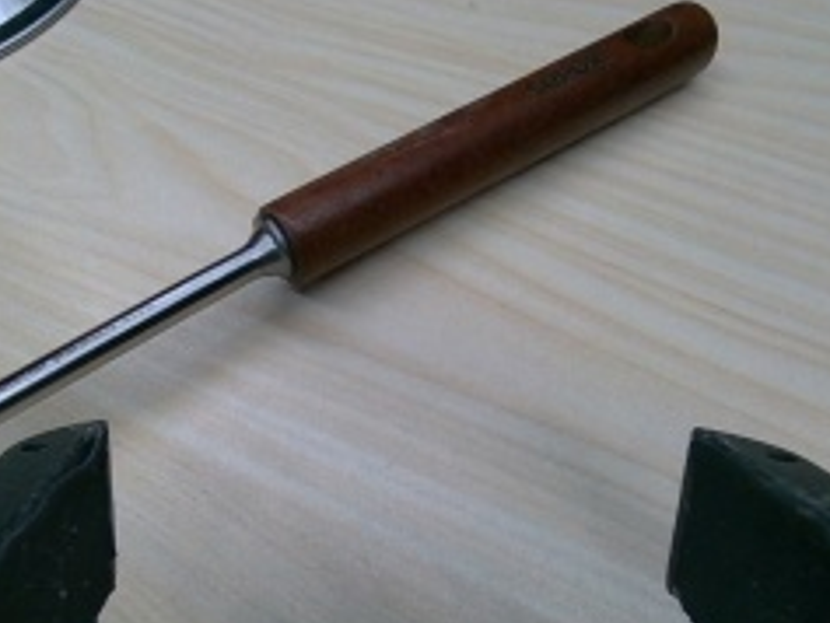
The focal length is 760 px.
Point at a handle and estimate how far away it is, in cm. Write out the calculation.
Location: (404, 183)
Opposite edges: (478, 103), (513, 172)
Apparent span = sqrt((513 - 478)^2 + (172 - 103)^2) = 77 px
Real span: about 1.6 cm
Distance from the camera = focal length * real span / apparent span = 760 * 1.6 / 77 = 15.8 cm
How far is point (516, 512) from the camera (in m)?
0.136
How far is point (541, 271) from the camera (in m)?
0.164
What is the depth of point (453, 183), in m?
0.163
